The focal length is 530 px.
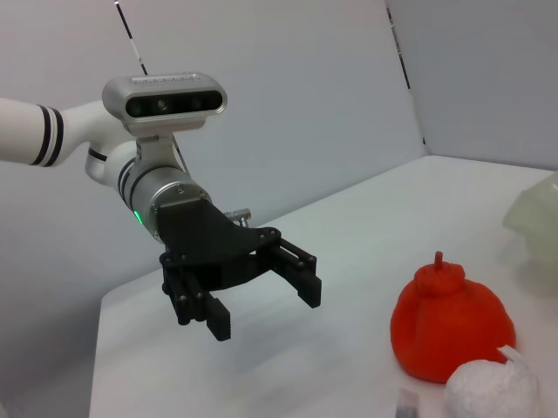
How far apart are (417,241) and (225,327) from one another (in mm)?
347

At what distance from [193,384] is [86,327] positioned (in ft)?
1.426

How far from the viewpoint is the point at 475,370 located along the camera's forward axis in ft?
1.047

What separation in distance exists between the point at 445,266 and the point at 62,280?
2.107 feet

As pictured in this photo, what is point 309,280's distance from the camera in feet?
1.158

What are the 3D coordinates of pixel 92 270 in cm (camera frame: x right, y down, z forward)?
(-30.0, 9.4, 83.0)

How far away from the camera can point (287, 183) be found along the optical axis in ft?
2.909

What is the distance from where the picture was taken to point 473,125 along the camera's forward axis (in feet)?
2.576

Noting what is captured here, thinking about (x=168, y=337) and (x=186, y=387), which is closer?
(x=186, y=387)

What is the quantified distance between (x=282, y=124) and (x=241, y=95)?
82 millimetres

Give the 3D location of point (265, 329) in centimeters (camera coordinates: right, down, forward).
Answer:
(-1.9, 12.1, 53.3)

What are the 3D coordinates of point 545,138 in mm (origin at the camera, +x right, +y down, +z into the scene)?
(324, -90, 664)

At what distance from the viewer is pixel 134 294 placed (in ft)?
2.515

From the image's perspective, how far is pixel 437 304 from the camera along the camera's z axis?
1.182 ft

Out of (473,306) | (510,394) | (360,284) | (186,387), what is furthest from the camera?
(360,284)

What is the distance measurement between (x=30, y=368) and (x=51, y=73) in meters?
0.456

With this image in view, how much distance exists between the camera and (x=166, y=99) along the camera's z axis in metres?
0.389

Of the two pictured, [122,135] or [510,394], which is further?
[122,135]

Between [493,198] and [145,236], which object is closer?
[493,198]

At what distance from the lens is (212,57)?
32.01 inches

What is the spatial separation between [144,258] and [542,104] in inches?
23.94

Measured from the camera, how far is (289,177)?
88.5 centimetres

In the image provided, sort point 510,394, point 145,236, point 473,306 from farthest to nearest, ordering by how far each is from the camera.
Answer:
point 145,236
point 473,306
point 510,394
